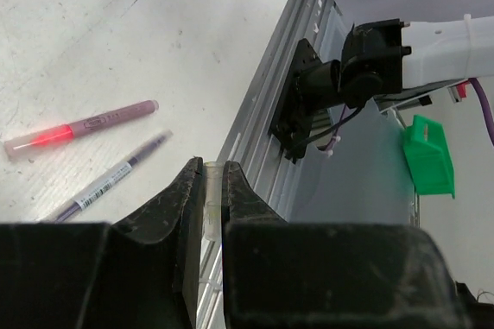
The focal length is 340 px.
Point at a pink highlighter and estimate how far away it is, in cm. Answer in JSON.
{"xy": [62, 134], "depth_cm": 22.8}
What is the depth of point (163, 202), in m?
0.096
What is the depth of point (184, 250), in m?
0.074
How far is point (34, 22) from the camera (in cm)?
23.6
